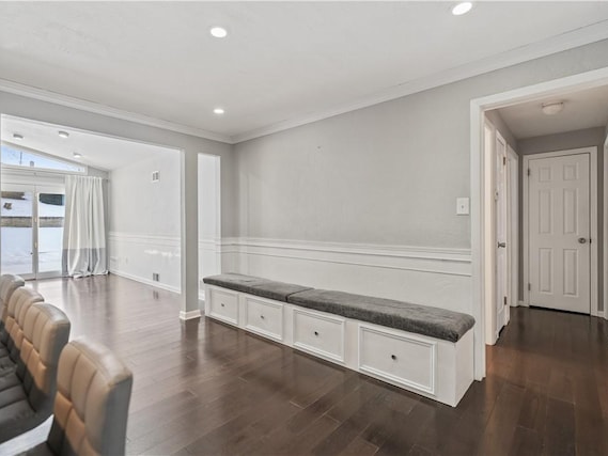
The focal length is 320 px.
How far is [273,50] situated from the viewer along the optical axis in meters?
2.34

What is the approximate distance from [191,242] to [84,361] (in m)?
3.33

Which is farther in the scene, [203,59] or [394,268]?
[394,268]

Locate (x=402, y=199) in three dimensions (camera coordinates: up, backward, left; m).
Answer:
(0.26, -3.01, -0.90)

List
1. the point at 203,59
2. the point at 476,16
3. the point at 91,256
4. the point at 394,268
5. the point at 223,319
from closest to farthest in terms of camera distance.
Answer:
the point at 476,16 → the point at 203,59 → the point at 394,268 → the point at 223,319 → the point at 91,256

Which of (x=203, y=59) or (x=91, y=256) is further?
(x=91, y=256)

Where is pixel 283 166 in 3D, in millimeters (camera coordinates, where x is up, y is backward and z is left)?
(776, -4051, 260)

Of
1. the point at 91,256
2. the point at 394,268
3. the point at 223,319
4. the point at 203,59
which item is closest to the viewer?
the point at 203,59

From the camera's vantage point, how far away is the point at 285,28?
6.81ft

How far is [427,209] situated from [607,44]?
1.50 m

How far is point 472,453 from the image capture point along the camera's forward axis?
1789 mm

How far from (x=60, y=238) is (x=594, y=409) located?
887cm

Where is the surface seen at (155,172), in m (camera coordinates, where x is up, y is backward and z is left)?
(1.08, -6.19, 2.90)

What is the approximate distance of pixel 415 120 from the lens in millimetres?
2919

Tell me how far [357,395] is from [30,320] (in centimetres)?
203

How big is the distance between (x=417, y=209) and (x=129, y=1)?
8.32 ft

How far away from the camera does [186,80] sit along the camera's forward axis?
277 cm

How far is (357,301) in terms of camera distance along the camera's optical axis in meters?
2.87

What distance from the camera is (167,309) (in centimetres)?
454

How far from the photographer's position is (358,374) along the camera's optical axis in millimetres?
2668

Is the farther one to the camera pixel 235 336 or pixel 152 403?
pixel 235 336

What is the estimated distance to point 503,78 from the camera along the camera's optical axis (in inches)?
98.7

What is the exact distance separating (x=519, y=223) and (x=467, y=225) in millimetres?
2800
